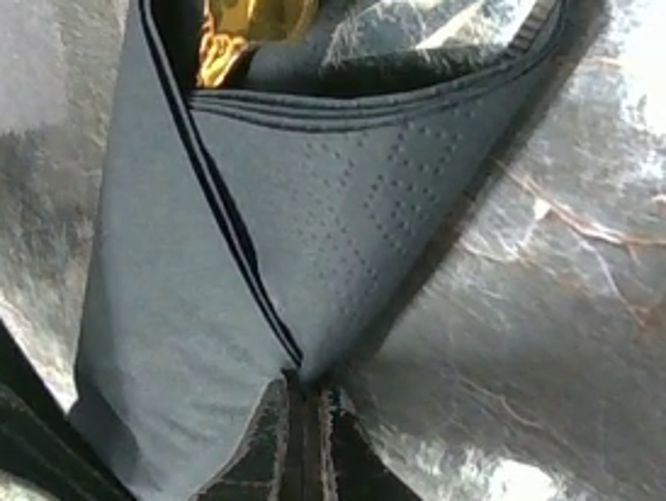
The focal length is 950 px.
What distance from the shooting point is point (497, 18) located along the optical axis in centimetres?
9.4

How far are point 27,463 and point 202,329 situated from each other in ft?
0.17

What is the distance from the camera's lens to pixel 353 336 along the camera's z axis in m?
0.14

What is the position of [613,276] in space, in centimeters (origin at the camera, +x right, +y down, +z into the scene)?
(3.0, 0.3, 10.2)

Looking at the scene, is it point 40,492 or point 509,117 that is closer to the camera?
point 509,117

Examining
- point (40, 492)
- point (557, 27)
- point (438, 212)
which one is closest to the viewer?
point (557, 27)

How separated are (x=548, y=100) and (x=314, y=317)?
0.05 m

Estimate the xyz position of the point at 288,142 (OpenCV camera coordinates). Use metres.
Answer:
(-0.006, -0.013, 0.118)

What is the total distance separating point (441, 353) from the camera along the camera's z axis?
0.419 feet

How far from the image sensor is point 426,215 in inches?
4.43

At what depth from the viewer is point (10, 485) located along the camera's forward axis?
17.3 cm

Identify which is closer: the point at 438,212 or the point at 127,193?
the point at 438,212

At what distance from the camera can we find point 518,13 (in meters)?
0.09

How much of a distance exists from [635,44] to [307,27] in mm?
41

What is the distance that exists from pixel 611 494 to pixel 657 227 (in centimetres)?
3.9

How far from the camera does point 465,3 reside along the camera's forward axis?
0.10m

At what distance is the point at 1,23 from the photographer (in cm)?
17.5

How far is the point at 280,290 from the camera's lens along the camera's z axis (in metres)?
0.14

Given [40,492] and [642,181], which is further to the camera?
[40,492]

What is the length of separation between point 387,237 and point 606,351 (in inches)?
1.15

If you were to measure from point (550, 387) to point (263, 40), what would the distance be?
55 millimetres

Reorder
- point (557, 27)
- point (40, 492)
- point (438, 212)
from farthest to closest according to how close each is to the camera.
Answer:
point (40, 492), point (438, 212), point (557, 27)

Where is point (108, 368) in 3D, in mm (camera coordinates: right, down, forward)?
(-42, 22, 179)
